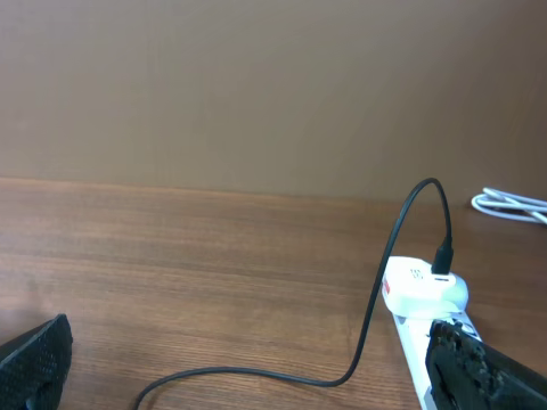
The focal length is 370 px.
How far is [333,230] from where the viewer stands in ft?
1.782

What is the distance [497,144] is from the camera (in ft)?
1.979

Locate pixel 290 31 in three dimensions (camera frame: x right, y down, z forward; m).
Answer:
(0.023, -0.253, 0.537)

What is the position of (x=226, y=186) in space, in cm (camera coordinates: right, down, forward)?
(-8.4, -3.3, 64.7)

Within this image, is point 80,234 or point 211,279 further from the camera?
point 80,234

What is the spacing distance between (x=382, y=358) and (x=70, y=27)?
0.611 meters

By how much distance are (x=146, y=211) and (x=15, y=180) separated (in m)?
0.290

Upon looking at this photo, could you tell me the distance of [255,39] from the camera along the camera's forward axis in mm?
543

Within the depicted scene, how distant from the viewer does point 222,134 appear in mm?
607

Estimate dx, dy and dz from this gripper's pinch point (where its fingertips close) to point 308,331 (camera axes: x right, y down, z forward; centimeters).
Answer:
(3.9, 8.7, 26.3)

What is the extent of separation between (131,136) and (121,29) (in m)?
0.166

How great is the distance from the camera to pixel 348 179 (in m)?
0.637

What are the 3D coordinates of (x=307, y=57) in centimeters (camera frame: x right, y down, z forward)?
(4.9, -22.0, 55.3)

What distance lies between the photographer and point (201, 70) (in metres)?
0.564

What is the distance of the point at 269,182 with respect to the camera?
64.2cm

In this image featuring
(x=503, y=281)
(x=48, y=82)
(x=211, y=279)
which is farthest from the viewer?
(x=48, y=82)

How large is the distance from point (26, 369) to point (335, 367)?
0.951 ft

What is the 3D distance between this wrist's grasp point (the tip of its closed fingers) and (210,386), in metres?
0.232

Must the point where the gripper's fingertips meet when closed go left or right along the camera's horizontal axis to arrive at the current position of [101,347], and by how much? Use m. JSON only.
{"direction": "left", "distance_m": 0.146}

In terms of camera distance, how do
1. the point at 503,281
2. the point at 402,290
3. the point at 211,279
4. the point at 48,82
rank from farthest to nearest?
the point at 48,82, the point at 503,281, the point at 211,279, the point at 402,290

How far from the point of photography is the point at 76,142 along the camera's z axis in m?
0.620

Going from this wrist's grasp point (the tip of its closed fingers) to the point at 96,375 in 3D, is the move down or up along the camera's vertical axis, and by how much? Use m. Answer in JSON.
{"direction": "down", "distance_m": 0.105}

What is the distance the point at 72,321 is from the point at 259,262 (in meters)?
0.214

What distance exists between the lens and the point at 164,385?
291 millimetres

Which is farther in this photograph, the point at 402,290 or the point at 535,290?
the point at 535,290

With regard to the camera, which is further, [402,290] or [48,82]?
[48,82]

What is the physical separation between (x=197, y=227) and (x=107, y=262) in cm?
13.6
